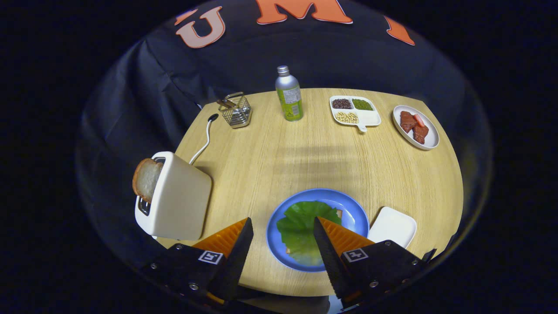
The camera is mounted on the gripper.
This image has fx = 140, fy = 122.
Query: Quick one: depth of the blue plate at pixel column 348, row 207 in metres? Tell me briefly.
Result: I'd say 0.266 metres.
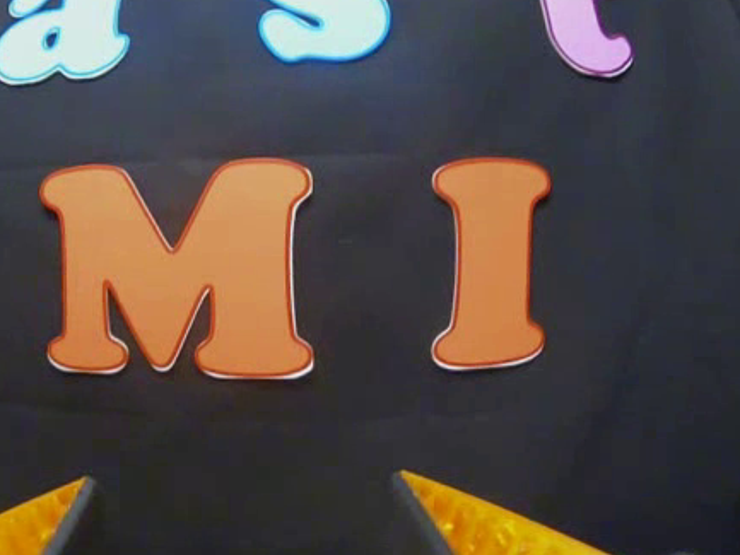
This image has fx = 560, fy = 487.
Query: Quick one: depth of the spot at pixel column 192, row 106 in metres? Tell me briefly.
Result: I'd say 0.659 metres.
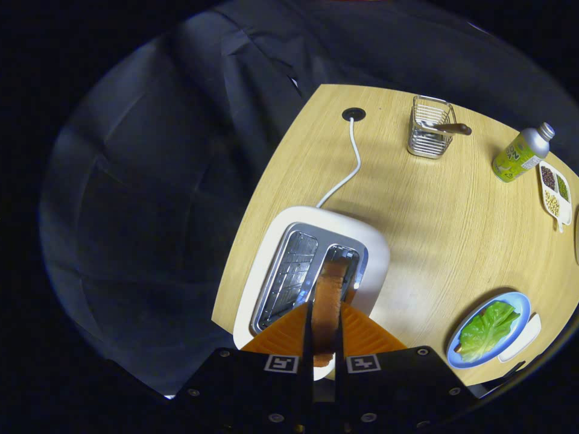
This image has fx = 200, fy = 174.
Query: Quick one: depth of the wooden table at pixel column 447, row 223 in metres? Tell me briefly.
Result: I'd say 0.266 metres.
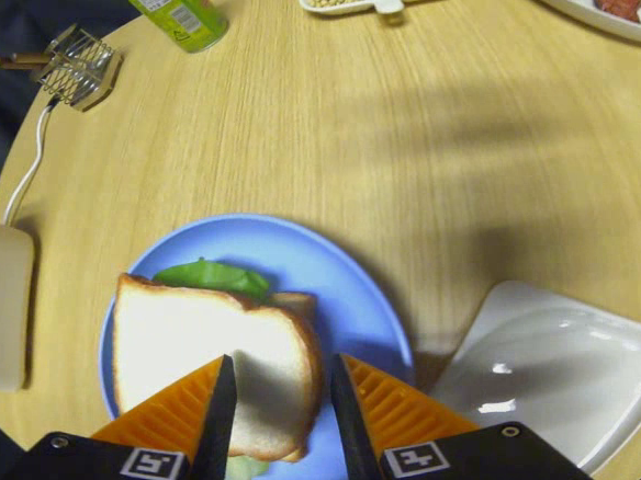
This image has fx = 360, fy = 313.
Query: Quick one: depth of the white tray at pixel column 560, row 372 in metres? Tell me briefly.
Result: I'd say 0.141 metres.
